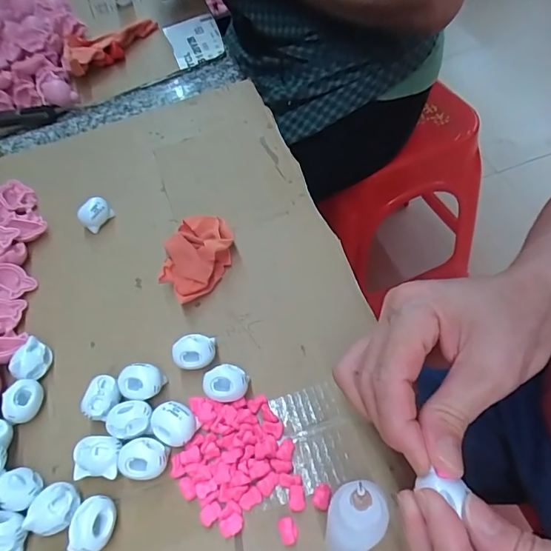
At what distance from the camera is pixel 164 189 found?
1.238ft

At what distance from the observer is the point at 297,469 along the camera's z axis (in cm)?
23.7

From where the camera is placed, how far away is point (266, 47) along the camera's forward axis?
608 mm

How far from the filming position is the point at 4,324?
0.31 metres

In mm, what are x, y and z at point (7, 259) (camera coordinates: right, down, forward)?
(-200, -12, 330)

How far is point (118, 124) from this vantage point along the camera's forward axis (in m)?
0.45

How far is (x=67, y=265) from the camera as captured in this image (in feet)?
1.12

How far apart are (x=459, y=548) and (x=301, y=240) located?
8.46 inches

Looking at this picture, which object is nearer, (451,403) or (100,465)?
(451,403)

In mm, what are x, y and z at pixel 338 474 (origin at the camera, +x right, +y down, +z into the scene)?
(34, 106, 236)

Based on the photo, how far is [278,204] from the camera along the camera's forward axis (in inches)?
13.77

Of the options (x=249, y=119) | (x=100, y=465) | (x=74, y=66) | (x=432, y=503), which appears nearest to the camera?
(x=432, y=503)

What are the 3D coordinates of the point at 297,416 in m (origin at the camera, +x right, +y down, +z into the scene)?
(0.013, 0.082, 0.255)

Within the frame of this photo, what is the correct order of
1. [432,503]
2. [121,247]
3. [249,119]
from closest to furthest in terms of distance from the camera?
[432,503] → [121,247] → [249,119]

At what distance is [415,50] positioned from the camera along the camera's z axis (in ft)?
1.90

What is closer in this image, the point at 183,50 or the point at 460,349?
the point at 460,349

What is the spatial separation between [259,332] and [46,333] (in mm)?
151

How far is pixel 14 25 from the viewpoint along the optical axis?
1.654 feet

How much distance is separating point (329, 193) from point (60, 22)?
421 millimetres

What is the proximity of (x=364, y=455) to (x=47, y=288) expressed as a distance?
0.26 m

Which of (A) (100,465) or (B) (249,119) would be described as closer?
(A) (100,465)

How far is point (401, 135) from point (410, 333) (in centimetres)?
54.3

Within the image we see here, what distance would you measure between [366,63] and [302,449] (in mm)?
505
